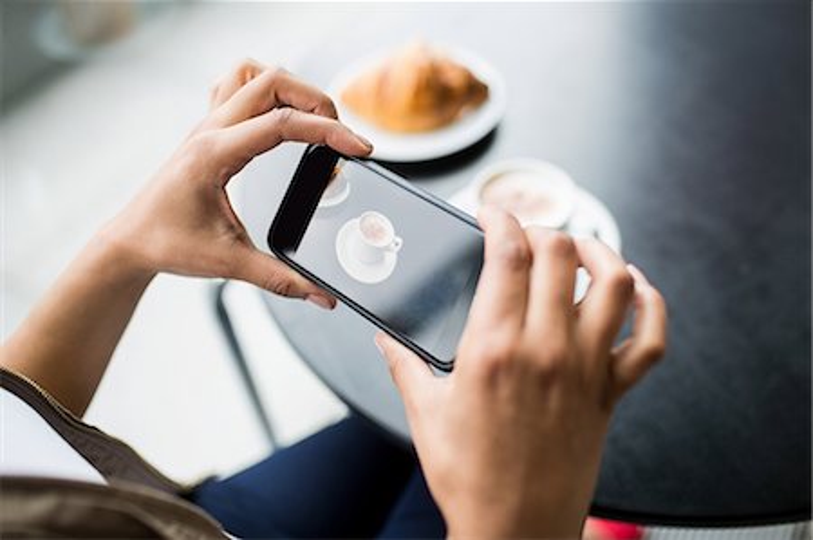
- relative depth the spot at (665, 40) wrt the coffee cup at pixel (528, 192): 0.18 meters.
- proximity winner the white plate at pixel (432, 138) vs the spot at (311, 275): The spot at (311, 275).
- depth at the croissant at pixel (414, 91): 1.23 meters.
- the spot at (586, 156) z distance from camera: 1.22 meters.
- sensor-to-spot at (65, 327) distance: 1.01 meters.
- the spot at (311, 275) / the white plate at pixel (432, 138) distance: 0.31 meters.
